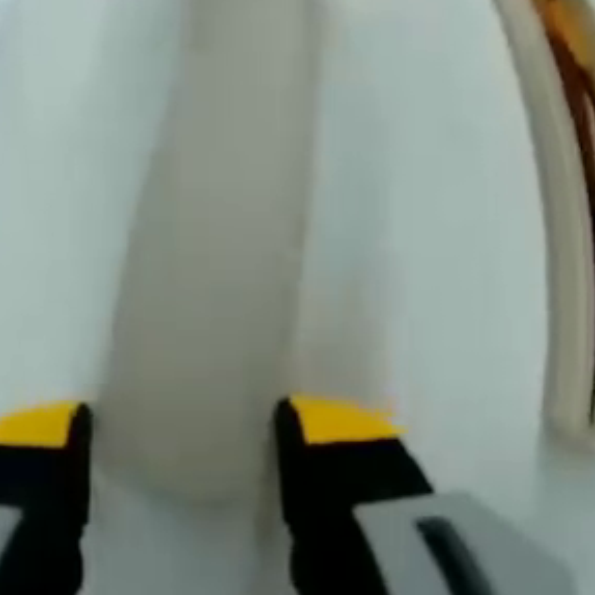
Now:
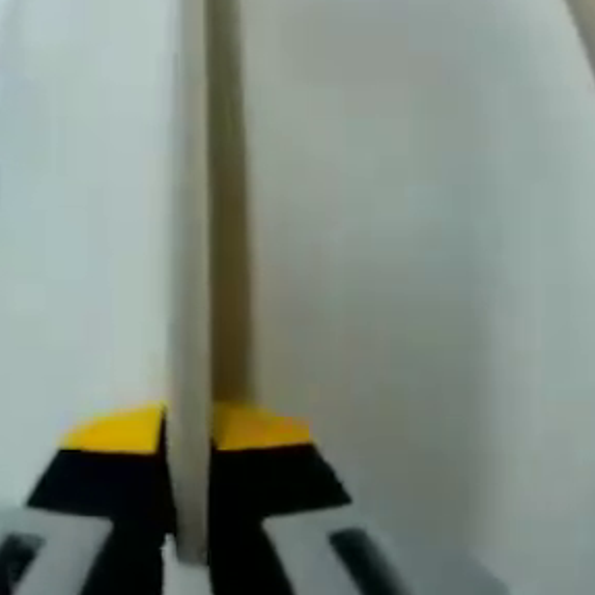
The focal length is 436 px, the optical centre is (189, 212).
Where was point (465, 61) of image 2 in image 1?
[429, 118]
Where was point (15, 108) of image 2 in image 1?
[3, 79]
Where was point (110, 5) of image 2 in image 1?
[116, 3]
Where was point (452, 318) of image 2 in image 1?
[383, 341]
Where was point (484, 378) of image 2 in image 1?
[406, 401]
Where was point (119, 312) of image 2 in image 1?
[67, 287]
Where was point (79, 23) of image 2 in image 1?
[82, 14]
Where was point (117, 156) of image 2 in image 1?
[93, 141]
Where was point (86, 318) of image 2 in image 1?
[33, 288]
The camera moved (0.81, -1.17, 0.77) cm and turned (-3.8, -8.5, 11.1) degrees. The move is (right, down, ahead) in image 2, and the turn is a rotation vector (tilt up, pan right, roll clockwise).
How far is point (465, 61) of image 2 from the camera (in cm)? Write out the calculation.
Match in image 1: (429, 118)
Lens distortion: too large to triangulate
Depth ≈ 11.5 cm
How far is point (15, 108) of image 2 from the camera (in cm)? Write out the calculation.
Match in image 1: (3, 79)
Lens distortion: too large to triangulate
Depth ≈ 17.6 cm
